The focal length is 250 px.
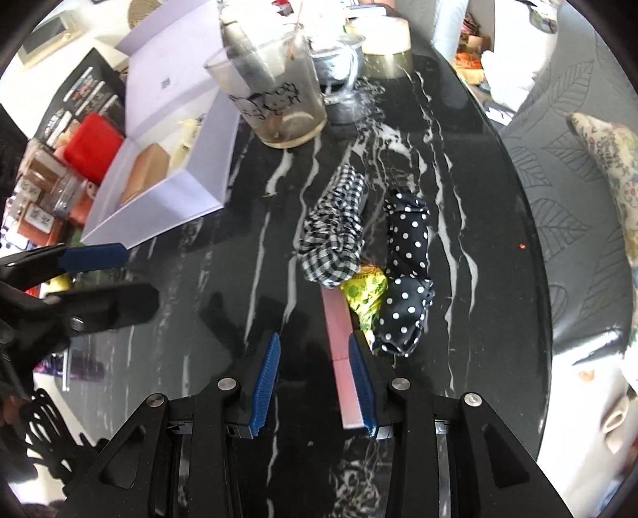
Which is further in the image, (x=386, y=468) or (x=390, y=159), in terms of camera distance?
(x=390, y=159)

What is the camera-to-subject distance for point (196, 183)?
18.1 cm

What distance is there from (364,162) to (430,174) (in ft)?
0.18

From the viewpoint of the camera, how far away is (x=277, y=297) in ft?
0.55

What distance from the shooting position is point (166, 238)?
22.9 cm

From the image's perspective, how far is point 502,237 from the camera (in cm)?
13.3

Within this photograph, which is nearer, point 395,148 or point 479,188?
point 479,188

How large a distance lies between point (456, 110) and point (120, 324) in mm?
309

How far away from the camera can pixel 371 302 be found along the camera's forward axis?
12.8 cm

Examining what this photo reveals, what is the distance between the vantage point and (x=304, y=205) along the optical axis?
18.6 centimetres

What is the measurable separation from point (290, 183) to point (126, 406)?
28.8 cm

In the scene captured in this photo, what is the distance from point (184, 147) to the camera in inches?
8.74

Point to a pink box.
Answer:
(343,358)

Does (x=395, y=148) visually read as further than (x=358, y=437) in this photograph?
Yes

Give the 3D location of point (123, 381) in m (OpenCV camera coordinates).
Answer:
(-0.210, 0.121, 0.189)

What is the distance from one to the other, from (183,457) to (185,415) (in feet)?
0.50

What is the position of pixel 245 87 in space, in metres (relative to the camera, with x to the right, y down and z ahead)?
(-0.052, -0.139, 0.142)

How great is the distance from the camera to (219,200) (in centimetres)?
20.9
